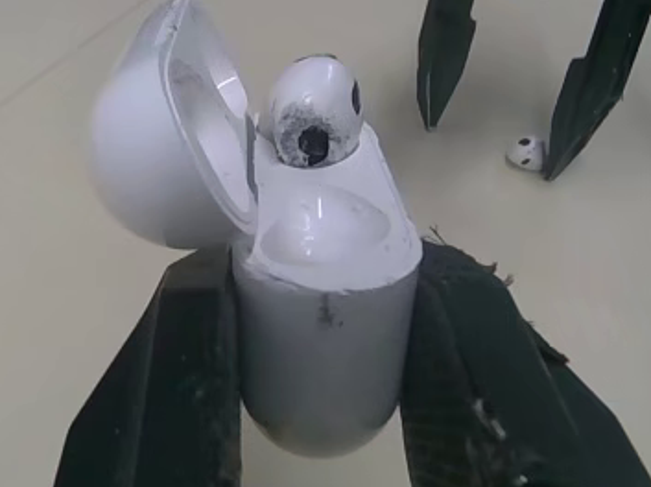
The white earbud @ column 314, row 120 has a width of 1 centimeter.
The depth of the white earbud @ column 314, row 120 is 8 centimeters.
